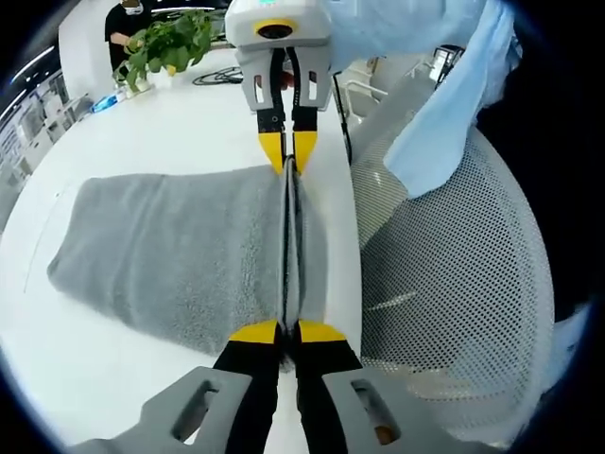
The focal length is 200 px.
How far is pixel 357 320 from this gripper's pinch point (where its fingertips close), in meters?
0.081

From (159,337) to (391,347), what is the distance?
21.2cm

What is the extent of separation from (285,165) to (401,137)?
13.1 cm

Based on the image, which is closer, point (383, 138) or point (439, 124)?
point (439, 124)

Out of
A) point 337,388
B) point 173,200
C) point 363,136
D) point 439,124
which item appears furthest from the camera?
point 363,136

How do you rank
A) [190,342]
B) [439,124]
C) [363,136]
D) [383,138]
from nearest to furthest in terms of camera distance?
[190,342] → [439,124] → [383,138] → [363,136]

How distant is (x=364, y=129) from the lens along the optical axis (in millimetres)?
287

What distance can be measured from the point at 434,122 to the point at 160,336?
0.336m

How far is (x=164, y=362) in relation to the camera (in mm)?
121

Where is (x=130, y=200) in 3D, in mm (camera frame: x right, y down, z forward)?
(-204, -37, 182)

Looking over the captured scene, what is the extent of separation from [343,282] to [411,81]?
0.294 meters

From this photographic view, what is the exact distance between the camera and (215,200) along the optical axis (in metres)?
0.197

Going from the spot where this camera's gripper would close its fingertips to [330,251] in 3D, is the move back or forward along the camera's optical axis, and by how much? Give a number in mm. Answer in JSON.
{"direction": "forward", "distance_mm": 80}

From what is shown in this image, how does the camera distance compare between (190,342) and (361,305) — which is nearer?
(190,342)

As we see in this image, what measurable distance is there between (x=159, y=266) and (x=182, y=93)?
0.560 metres

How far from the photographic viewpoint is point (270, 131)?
0.554 ft

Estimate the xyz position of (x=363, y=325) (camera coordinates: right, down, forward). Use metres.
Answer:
(0.067, 0.096, 0.179)

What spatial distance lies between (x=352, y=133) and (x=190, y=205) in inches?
11.24

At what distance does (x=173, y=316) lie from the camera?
13.2 centimetres

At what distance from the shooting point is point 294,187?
174 mm

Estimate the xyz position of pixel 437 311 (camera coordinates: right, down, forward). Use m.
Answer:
(0.118, 0.068, 0.129)

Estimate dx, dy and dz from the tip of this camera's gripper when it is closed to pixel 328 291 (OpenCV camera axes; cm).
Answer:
(3.2, 0.6, 5.7)

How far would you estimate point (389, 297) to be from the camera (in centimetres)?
17.7

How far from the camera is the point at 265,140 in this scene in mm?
174

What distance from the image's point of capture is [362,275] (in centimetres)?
21.6

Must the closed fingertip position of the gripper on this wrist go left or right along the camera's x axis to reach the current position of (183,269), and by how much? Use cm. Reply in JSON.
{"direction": "left", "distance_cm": 9.8}
